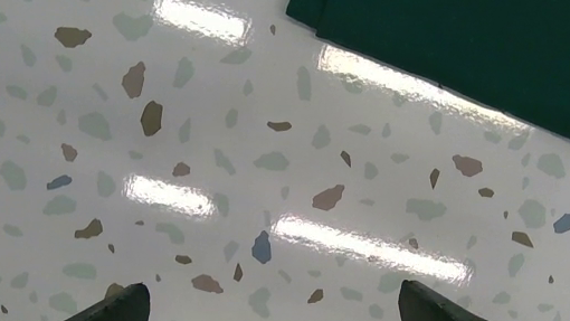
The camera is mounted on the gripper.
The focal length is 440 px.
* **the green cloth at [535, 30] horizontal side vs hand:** Right
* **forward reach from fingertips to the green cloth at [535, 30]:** 16 cm
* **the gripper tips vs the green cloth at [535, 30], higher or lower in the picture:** Lower
